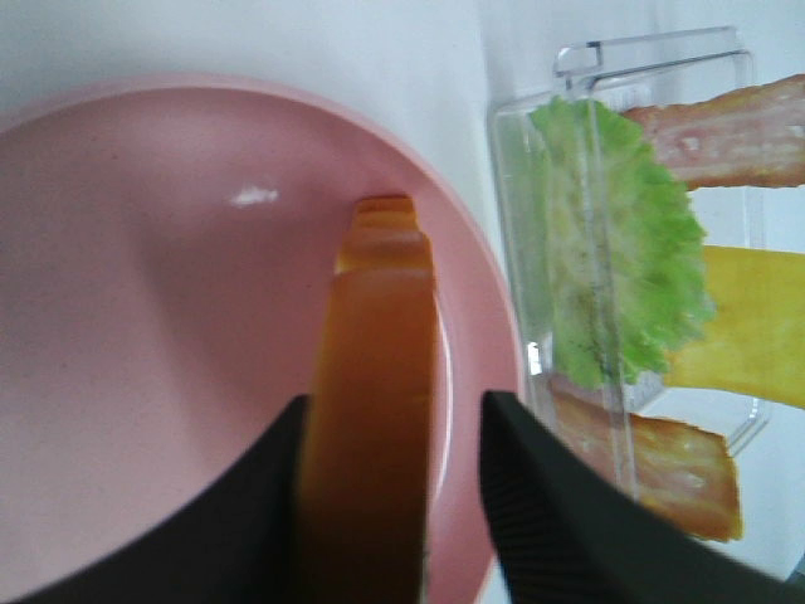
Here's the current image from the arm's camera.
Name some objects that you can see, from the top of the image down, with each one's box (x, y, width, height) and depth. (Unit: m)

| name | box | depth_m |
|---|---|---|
| clear plastic container | [491, 28, 280, 465] | 0.272 |
| pink plate | [0, 74, 519, 530] | 0.167 |
| bacon strip | [624, 74, 181, 116] | 0.291 |
| green lettuce leaf | [530, 97, 184, 291] | 0.217 |
| yellow cheese slice | [664, 247, 141, 161] | 0.320 |
| bacon strip | [550, 376, 192, 165] | 0.230 |

